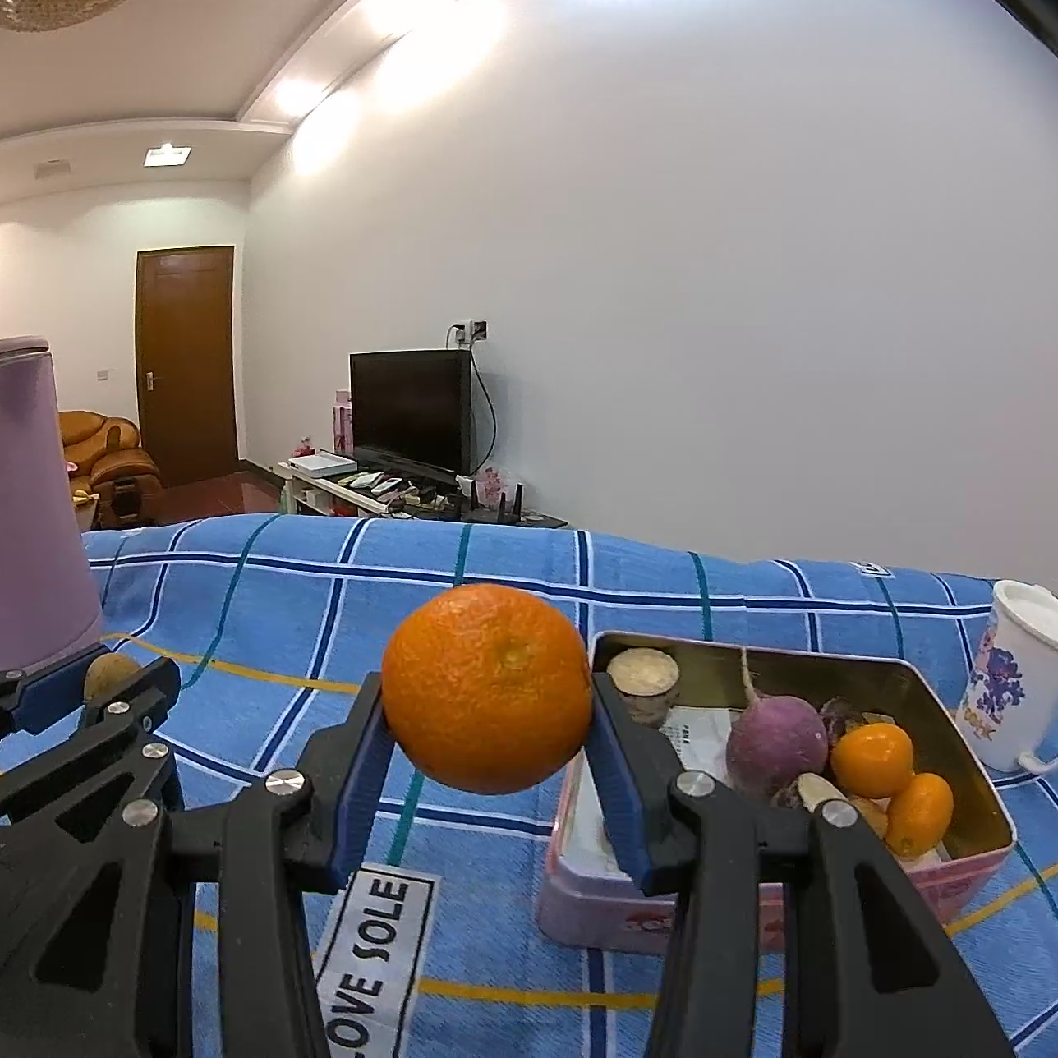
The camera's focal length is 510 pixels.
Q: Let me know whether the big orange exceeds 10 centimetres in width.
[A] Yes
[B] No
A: B
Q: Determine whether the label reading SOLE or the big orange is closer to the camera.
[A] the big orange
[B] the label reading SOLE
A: A
